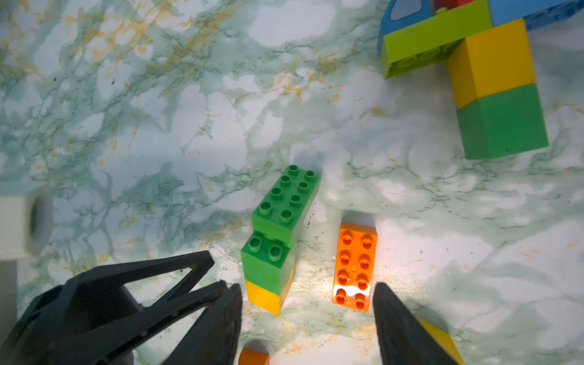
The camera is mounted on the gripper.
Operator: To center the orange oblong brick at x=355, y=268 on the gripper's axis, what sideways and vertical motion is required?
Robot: right 43 millimetres and down 52 millimetres
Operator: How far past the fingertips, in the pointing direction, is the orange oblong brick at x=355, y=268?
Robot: 60 millimetres
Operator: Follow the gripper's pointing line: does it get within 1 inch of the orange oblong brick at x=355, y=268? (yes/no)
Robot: no
